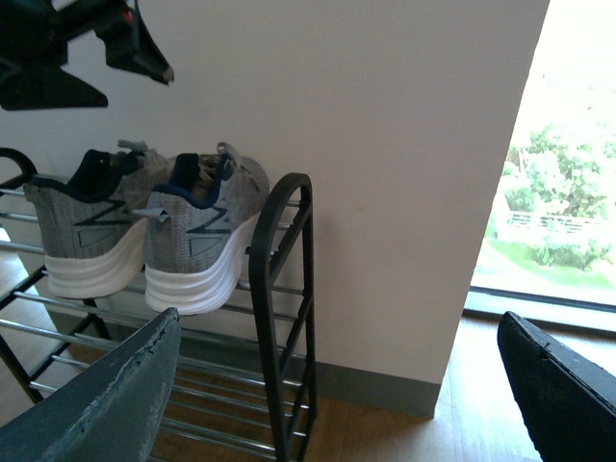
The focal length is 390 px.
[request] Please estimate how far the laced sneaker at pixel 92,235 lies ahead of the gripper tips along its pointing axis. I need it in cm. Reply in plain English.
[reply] The gripper's remaining advance to be level with the laced sneaker at pixel 92,235 is 21.8 centimetres.
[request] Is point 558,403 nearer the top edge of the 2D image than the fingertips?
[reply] No.
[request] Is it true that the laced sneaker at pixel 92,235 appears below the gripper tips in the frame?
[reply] No.
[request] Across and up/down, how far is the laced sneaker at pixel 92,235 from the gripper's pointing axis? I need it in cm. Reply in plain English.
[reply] The in-plane displacement from the gripper axis to the laced sneaker at pixel 92,235 amounts to 20.1 centimetres to the left and 10.1 centimetres down.
